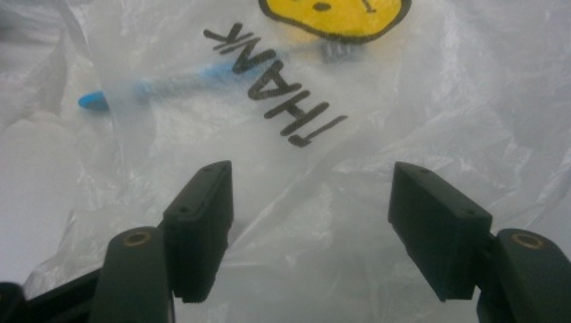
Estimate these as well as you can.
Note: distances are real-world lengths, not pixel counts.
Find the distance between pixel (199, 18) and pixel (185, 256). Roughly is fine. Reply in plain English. The Euclidean distance from pixel (199, 18) to pixel (185, 256) measures 21 cm.
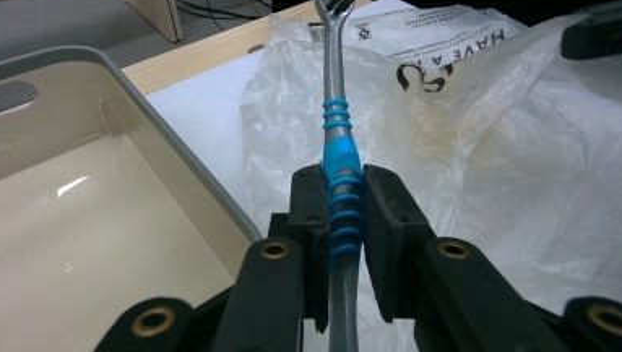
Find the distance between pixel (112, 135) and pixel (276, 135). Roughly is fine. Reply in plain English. The Euclidean distance from pixel (112, 135) to pixel (276, 135) measures 16 cm.
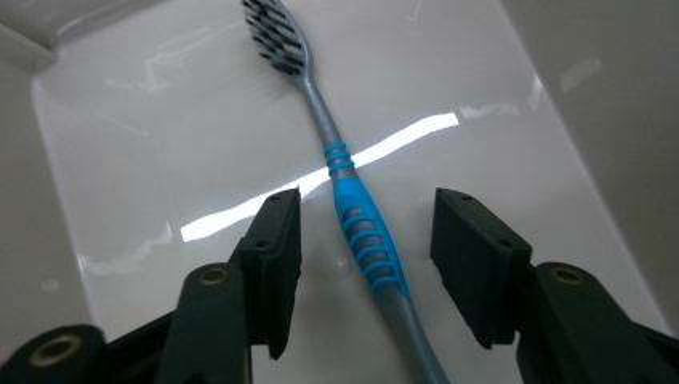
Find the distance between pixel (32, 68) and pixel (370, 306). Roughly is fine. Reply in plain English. The Euclidean distance from pixel (32, 68) to pixel (370, 306) measures 15 cm.
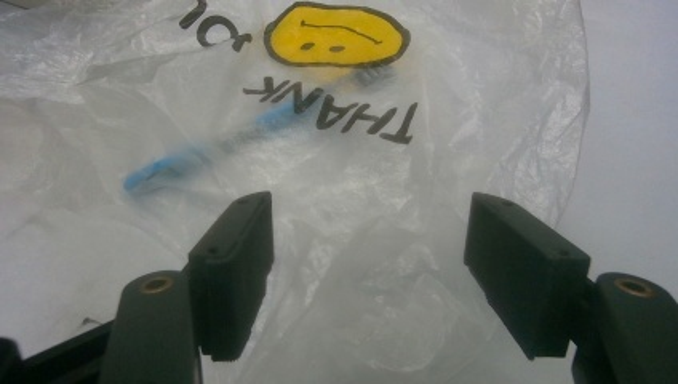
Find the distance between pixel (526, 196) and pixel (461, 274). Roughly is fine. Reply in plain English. The Euclidean distance from pixel (526, 196) to pixel (461, 274) measures 6 cm.
